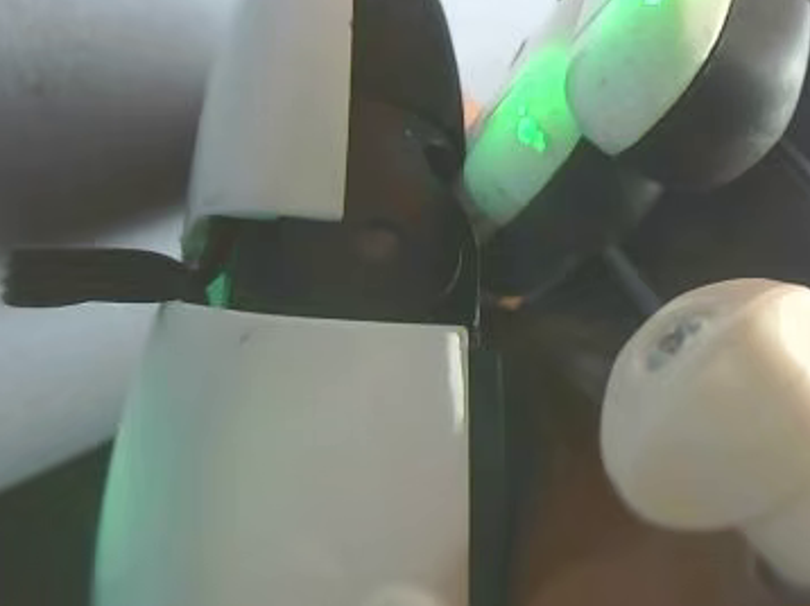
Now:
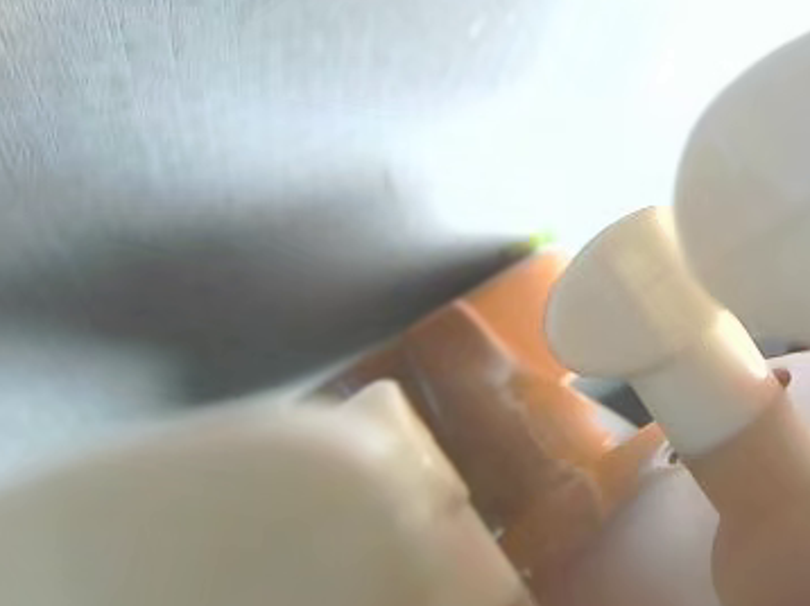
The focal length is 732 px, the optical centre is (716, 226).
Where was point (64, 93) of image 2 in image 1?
out of view
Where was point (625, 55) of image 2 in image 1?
out of view
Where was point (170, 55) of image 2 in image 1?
out of view
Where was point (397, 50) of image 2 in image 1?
out of view
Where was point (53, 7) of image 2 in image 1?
out of view
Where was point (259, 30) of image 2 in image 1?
out of view
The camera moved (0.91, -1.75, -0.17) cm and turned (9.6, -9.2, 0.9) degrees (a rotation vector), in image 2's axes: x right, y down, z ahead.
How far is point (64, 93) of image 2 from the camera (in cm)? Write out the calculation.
In image 1: out of view, so can't triangulate
Depth ≈ 12.1 cm
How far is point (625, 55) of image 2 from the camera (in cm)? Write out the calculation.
In image 1: out of view, so can't triangulate
Depth ≈ 20.4 cm
